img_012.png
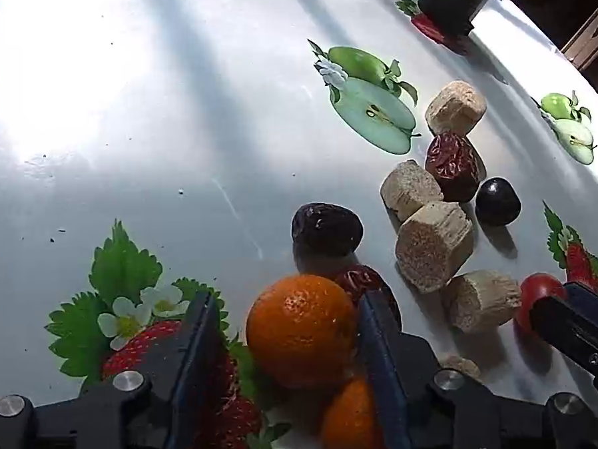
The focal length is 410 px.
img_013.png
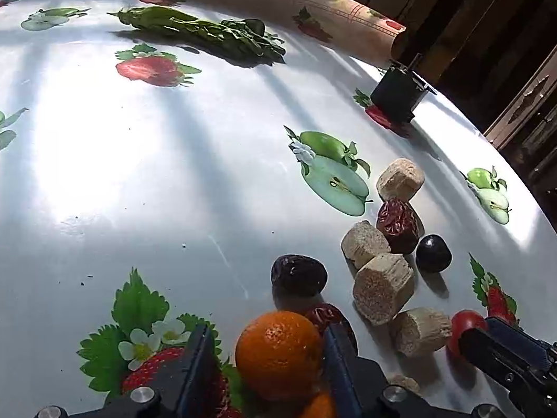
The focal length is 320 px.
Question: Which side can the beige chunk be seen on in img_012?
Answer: right

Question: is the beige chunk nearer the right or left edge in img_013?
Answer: right

